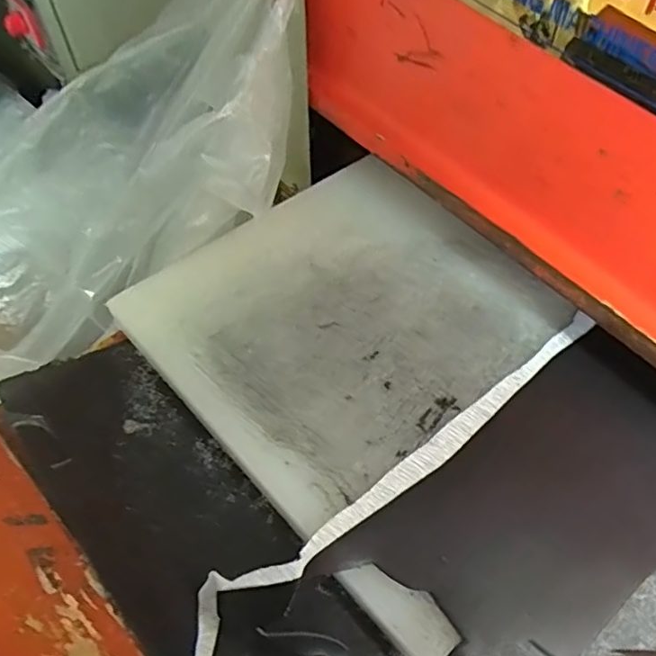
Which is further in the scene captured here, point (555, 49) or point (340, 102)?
point (340, 102)

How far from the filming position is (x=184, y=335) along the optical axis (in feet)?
1.760

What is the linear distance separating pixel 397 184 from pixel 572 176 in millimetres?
219

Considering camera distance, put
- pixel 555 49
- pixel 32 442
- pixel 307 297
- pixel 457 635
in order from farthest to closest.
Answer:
pixel 307 297, pixel 32 442, pixel 555 49, pixel 457 635

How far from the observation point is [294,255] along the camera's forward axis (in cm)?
59.8

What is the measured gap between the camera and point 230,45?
1.880 feet

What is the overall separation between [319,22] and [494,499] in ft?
1.559

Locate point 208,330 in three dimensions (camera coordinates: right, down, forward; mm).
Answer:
(-106, 6, 542)

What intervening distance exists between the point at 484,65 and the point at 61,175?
0.464 meters

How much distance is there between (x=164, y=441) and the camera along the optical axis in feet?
1.689

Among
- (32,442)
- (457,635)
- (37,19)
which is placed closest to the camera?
(457,635)

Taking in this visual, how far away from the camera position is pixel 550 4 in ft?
1.371

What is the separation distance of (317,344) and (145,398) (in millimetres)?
161

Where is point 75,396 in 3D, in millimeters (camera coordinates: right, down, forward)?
(-211, 61, 506)

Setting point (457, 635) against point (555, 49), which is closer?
point (457, 635)

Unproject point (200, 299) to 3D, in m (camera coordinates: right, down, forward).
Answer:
(-0.116, -0.023, 0.562)

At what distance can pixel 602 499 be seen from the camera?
457 millimetres

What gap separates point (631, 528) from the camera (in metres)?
0.443

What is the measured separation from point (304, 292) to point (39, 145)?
32.9 cm

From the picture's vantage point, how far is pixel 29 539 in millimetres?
441

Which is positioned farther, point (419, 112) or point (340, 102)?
point (340, 102)

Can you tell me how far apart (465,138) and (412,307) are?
0.511 feet

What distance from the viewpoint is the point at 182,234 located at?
2.019 ft
